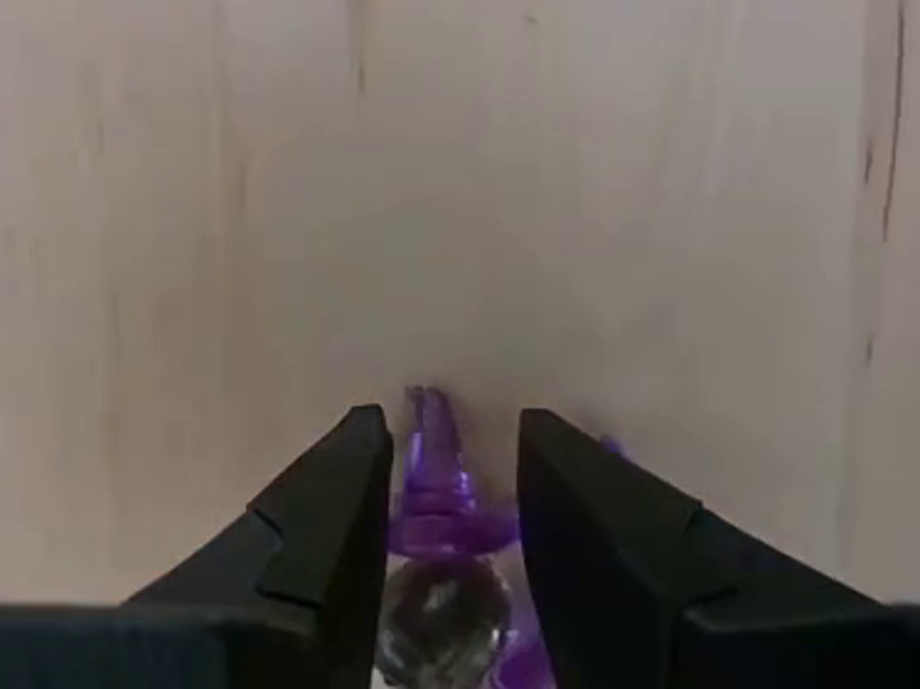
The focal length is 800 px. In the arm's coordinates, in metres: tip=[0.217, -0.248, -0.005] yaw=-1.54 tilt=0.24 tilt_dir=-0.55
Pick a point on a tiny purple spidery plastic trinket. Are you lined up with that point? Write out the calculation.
Tiny purple spidery plastic trinket: at (463, 658)
Spot straight below the gripper: (462, 449)
Gap right in the picture ~ -0.004 m
Gap up in the picture ~ -0.021 m
Picture right, in the arm's axes = (cos(yaw), sin(yaw)) = (cos(-1.54), sin(-1.54)) = (0.031, -1.000)
Picture up, in the arm's axes = (-sin(yaw), cos(yaw)) = (1.000, 0.031)
Move = gap right * picture right + gap up * picture up = -0.004 * (0.031, -1.000) + (-0.021) * (1.000, 0.031) = (-0.021, 0.003) m
Target = tip + move = (0.217, -0.248) + (-0.021, 0.003) = (0.196, -0.245) m
Length of the move = sqrt((-0.021)**2 + 0.003**2) = 0.021 m
Lined up (within 0.02 m)? 0.021 >= 0.02, so no
